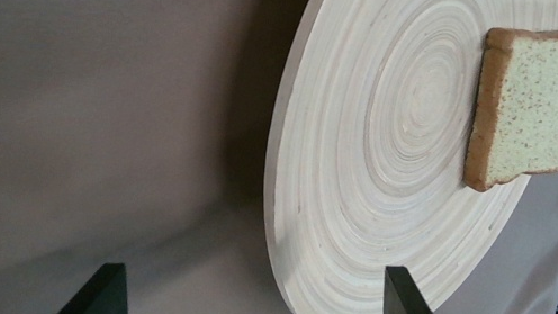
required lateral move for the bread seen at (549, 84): Right.
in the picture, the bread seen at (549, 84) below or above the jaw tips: Above.
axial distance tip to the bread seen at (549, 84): 0.145 m.
